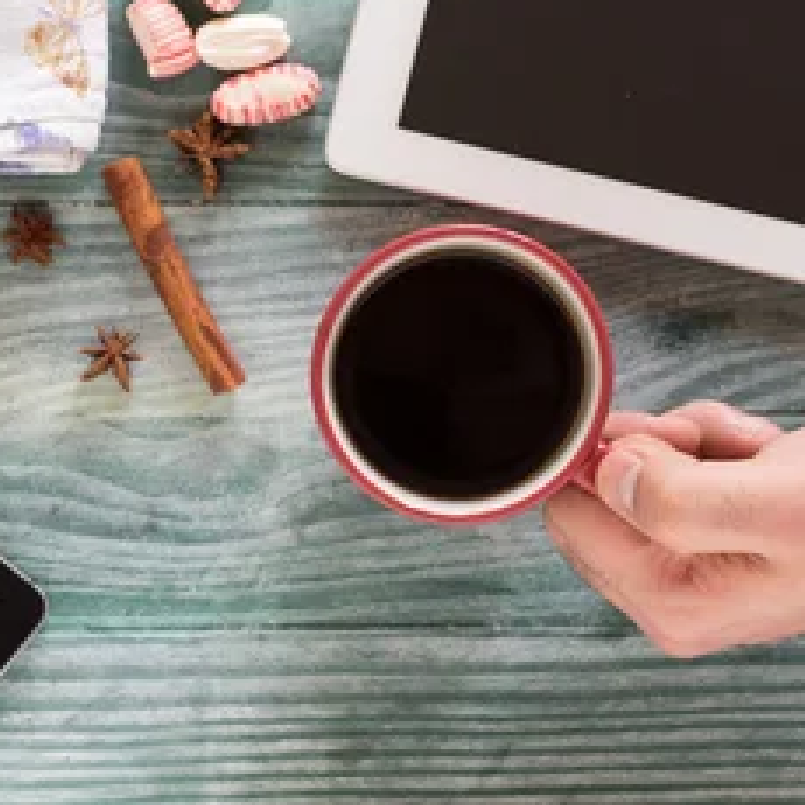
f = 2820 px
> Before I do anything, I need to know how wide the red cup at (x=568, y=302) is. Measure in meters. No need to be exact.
0.09 m.
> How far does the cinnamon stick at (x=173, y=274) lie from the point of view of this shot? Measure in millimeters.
956 mm.
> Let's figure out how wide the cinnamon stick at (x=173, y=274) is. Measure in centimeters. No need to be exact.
1 cm.
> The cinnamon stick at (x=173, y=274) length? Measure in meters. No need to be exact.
0.09 m.
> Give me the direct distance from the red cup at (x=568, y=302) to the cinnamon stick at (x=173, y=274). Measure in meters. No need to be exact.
0.16 m.
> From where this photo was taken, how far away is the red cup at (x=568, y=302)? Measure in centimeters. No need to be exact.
87 cm.
